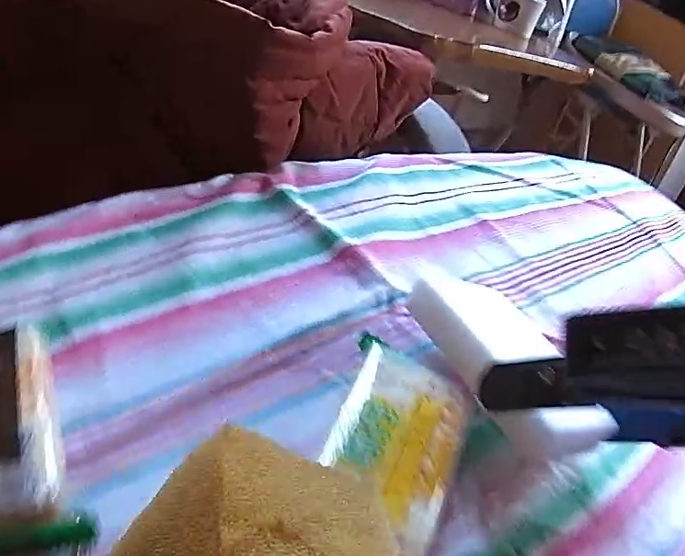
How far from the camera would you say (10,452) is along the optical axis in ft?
0.46

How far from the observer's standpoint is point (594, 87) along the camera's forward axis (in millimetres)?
1482

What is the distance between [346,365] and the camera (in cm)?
25.0

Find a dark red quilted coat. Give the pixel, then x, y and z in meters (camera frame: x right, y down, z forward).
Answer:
[102,83], at (-0.185, -0.172, 0.420)

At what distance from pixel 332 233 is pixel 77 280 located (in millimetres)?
142

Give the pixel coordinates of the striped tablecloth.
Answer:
(517, 219)

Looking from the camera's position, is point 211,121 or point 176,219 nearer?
point 176,219

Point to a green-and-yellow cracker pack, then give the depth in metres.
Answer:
(396, 441), 0.202 metres

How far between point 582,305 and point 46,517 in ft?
1.08

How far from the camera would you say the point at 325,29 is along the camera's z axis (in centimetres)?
40.8

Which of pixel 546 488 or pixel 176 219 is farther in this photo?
pixel 176 219

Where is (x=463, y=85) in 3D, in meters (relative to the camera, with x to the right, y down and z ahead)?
(0.229, -0.373, 1.016)

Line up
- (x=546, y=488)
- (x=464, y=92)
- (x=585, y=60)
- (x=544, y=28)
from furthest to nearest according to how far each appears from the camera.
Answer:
(x=585, y=60) → (x=544, y=28) → (x=464, y=92) → (x=546, y=488)

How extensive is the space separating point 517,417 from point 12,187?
416mm

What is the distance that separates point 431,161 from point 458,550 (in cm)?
32.5

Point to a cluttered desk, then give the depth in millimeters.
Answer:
[517, 45], 998 millimeters

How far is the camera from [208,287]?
268 millimetres

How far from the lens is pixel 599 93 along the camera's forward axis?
58.35 inches

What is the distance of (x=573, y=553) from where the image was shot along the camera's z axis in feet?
0.67

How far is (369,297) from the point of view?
29.1 cm

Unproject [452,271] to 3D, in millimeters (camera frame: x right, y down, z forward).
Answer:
(65, -6, 333)
